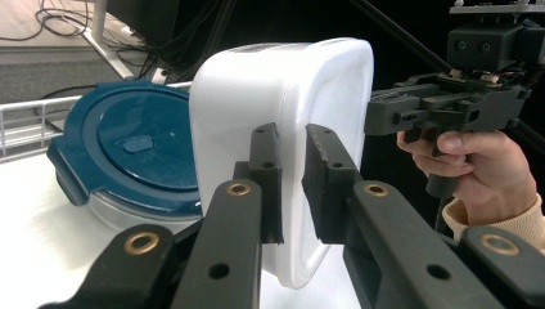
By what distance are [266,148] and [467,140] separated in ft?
0.630

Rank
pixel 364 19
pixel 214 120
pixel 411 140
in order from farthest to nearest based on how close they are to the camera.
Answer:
1. pixel 364 19
2. pixel 411 140
3. pixel 214 120

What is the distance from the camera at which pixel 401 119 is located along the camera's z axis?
193 mm

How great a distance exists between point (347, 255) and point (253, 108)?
0.079 m

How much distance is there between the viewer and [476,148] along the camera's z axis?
21.9 cm

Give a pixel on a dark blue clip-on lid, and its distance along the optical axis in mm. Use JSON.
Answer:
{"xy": [129, 151], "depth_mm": 202}

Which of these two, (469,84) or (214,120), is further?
(469,84)

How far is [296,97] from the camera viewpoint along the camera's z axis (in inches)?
4.76

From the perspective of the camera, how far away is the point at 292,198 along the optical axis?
0.130 m

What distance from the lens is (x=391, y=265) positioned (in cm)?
5.4

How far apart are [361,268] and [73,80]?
1874 mm

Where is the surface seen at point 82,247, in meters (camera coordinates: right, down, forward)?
(-0.145, 0.071, 0.212)

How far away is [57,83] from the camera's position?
1.449m

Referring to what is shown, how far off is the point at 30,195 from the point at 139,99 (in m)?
0.113

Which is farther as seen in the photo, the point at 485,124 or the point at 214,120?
the point at 485,124

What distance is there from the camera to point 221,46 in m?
1.540

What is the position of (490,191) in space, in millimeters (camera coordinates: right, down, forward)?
(210, 35, 267)

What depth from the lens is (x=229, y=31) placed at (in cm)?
148.7
